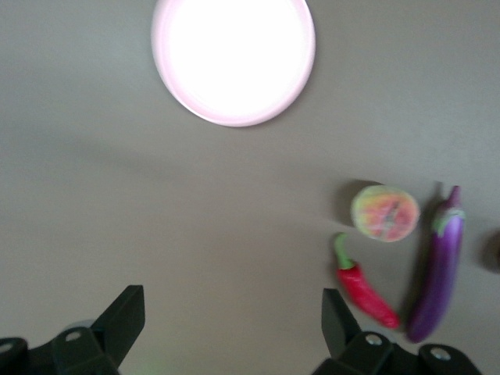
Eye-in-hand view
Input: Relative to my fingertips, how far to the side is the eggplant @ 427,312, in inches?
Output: 10.5 in right
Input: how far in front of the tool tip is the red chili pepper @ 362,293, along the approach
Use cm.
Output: 26.6 cm
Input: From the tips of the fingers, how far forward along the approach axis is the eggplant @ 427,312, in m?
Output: 0.264 m
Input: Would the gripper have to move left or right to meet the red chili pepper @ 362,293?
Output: right
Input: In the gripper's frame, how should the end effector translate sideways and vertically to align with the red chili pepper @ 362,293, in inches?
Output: 6.7 in right, 4.4 in down
